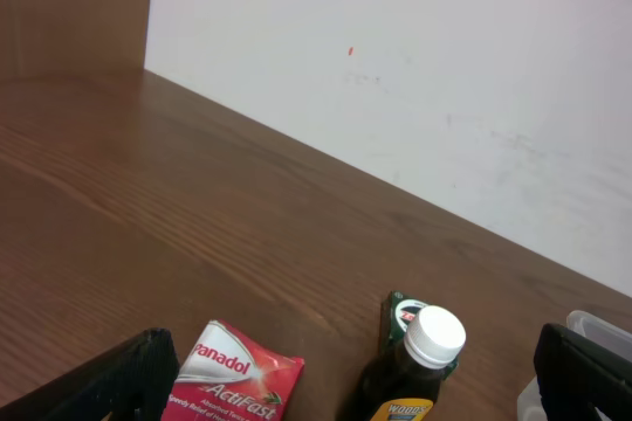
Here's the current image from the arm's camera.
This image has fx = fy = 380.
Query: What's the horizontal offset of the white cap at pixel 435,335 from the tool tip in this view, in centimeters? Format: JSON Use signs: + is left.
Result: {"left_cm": -4.8}
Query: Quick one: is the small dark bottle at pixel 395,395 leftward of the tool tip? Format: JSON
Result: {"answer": false}
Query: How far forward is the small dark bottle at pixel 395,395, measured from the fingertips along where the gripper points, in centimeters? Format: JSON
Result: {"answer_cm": 7.8}
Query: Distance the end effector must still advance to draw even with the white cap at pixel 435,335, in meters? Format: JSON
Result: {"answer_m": 0.083}
